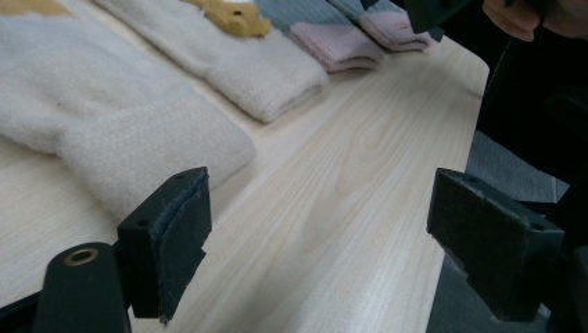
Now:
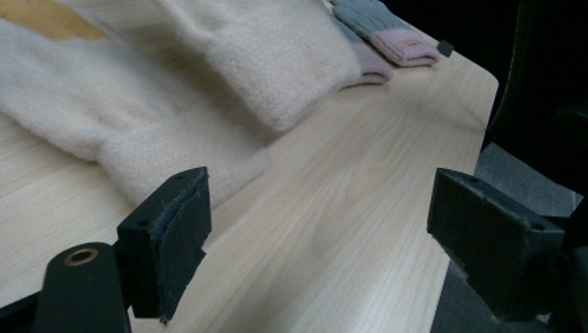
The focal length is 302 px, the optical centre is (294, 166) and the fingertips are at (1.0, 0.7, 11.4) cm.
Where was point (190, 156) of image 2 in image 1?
[165, 146]
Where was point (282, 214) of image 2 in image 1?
[268, 208]
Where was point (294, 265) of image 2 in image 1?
[283, 264]
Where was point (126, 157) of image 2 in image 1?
[90, 149]
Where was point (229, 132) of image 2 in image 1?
[210, 119]
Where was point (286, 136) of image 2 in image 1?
[272, 124]
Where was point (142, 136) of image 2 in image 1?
[109, 125]
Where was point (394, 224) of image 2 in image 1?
[388, 216]
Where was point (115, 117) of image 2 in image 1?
[77, 103]
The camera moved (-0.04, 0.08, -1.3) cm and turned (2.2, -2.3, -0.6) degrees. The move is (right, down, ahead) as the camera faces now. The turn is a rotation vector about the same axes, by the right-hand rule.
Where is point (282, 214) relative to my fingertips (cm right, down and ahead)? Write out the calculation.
In image 1: (268, 208)
Lens distortion: small
With the camera's turn undone = (268, 208) rotated by (-2.2, 2.3, 0.6) degrees = (280, 220)
Disparity in y = 220 − 214 = 6 px, too small to triangulate
Depth by eye ≈ 16.5 cm
Right of the camera = (x − centre x) × depth / focal length = (282 − 294) × 16.5 / 302 = -0.7 cm
Down from the camera = (y − centre y) × depth / focal length = (214 − 166) × 16.5 / 302 = 2.6 cm
Offset = (right, down, depth) − fingertips = (-0.7, 2.6, 16.5) − (1.0, 0.7, 11.4) = (-1.7, 1.9, 5.1) cm
Between the fingers? no
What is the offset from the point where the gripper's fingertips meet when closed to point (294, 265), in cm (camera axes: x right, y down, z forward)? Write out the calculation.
In image 1: (283, 264)
Lens distortion: small
With the camera's turn undone = (283, 264) rotated by (-2.2, 2.3, 0.6) degrees = (294, 277)
Disparity in y = 277 − 265 = 12 px
Pixels from centre = 277 − 166 = 111 px
Depth = (focal length × move down − pixels from centre × move ahead) / disparity = (302 × 0.08 − 111 × (-1.3)) / 12 = (24.16 − (-144.3)) / 12 = 168.46 / 12 = 14.0 cm
Right of the camera = (x − centre x) × depth / focal length = (294 − 294) × 14.0 / 302 = 0.0 cm
Down from the camera = (y − centre y) × depth / focal length = (265 − 166) × 14.0 / 302 = 4.6 cm
Offset = (right, down, depth) − fingertips = (0.0, 4.6, 14.0) − (1.0, 0.7, 11.4) = (-1.0, 3.9, 2.6) cm
Between the fingers? no
